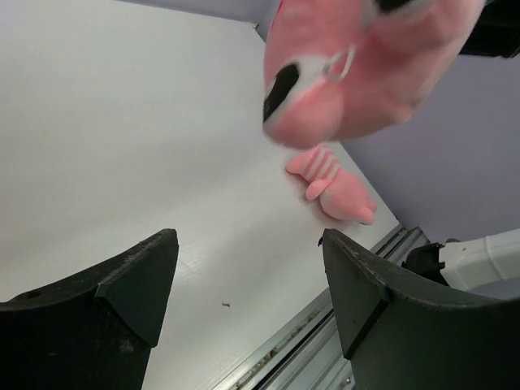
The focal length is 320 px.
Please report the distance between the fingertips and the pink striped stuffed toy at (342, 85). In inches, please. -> ~3.0 inches
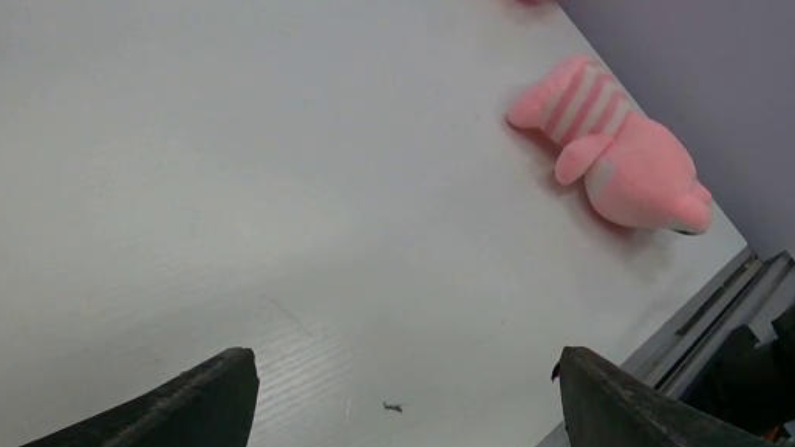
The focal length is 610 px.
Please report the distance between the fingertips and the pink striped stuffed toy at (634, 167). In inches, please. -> ~16.0 inches
